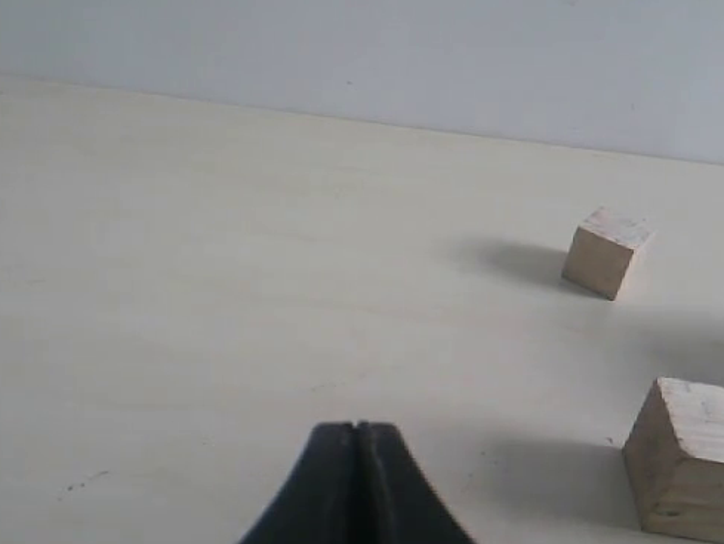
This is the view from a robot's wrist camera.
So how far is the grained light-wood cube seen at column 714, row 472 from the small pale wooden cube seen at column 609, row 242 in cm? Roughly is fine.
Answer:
19
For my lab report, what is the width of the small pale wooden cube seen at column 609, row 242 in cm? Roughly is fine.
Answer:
4
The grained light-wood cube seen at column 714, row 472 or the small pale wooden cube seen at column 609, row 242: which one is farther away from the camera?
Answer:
small pale wooden cube
